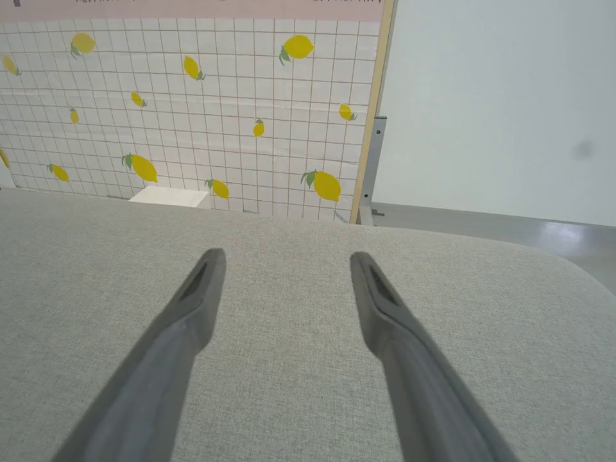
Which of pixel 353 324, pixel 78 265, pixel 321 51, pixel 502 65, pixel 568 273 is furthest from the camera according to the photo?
pixel 502 65

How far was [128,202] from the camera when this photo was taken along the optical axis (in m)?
0.462

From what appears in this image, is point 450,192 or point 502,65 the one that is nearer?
point 502,65

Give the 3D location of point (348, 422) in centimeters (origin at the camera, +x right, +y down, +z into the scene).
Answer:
(2.8, 13.1, 21.9)

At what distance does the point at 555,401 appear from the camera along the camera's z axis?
25.2cm

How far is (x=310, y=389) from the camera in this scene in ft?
0.773

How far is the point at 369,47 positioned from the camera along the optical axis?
2.437 feet

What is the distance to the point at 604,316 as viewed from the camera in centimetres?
34.6

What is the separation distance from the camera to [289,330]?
27.6 centimetres

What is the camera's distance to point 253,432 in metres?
0.207

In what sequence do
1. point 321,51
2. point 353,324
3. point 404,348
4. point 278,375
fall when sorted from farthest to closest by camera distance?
point 321,51 → point 353,324 → point 278,375 → point 404,348

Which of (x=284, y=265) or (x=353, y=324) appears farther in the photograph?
(x=284, y=265)

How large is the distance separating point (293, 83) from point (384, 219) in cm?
57.1

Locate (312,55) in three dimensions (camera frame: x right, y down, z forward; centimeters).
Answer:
(1.0, -42.1, 75.9)

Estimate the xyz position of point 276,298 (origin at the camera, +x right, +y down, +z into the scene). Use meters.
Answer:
(-0.031, 0.066, 0.307)

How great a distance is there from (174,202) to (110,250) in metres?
0.595

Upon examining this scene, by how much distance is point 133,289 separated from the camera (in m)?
0.297

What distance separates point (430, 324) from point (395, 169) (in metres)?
0.826

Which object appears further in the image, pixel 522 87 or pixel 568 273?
pixel 522 87

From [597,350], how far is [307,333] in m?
0.264

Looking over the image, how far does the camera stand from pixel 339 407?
0.226 metres

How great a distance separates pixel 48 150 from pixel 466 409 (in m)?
1.305

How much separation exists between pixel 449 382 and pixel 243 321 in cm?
23.5
